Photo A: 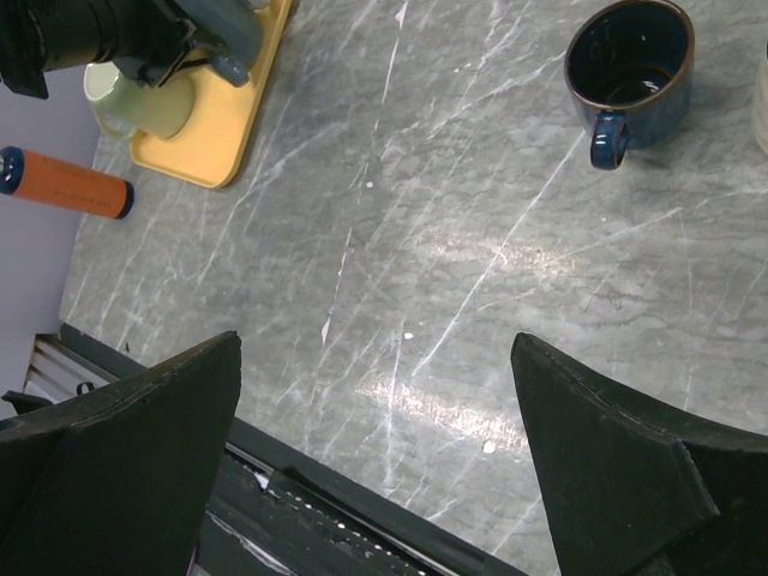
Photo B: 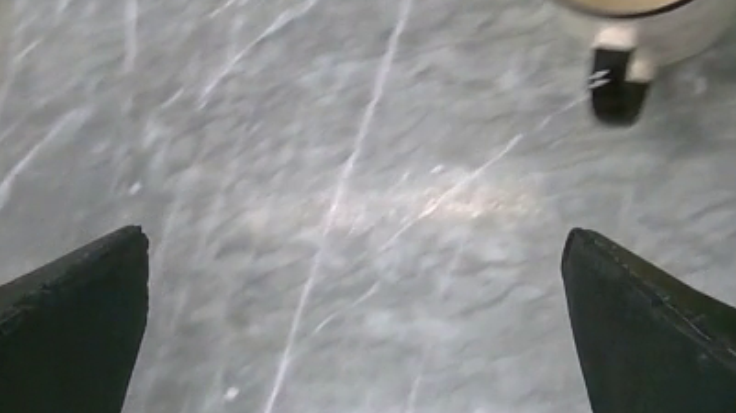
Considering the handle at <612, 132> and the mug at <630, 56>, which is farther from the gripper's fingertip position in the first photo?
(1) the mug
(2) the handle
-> 1
